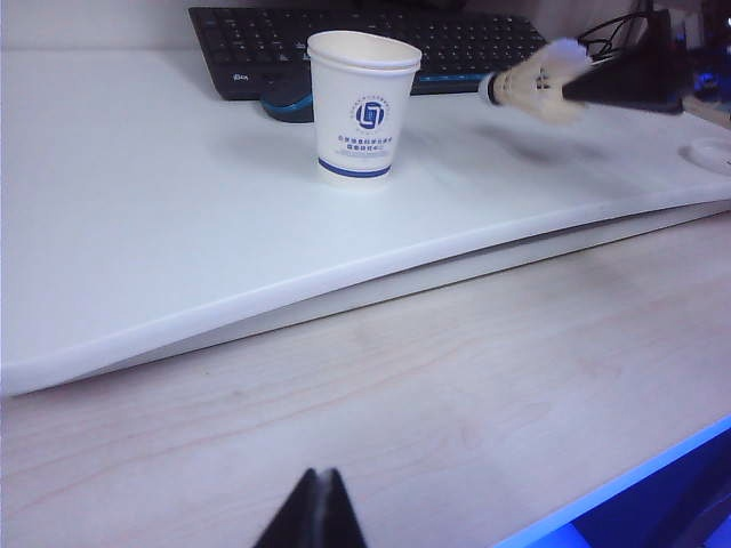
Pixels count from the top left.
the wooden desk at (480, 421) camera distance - 0.269 m
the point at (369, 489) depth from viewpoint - 0.232 m
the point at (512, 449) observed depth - 0.257 m
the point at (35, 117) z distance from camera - 0.370 m
